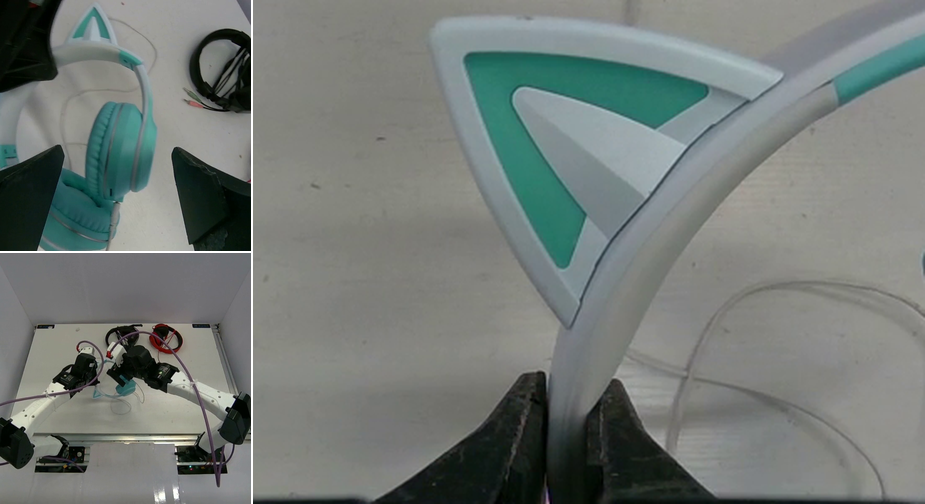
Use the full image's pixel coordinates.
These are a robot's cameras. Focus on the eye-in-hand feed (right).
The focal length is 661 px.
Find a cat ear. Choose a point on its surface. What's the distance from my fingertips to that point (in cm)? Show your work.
Where the fingertips would meet: pixel (573, 392), depth ~ 14.9 cm
Cat ear: pixel (578, 129), depth ~ 10.5 cm
Forward = object depth - fingertip depth = 10.5 - 14.9 = -4.4 cm
Right of the fingertips ~ 0.2 cm
Down from the fingertips ~ -4.7 cm
Distance = sqrt(forward**2 + right**2 + down**2) = sqrt((-4.4)**2 + 0.2**2 + (-4.7)**2) = 6.4 cm
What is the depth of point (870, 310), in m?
0.315
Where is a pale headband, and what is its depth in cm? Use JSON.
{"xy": [652, 218], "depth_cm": 10.7}
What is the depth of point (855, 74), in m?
0.098
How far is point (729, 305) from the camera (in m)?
0.303
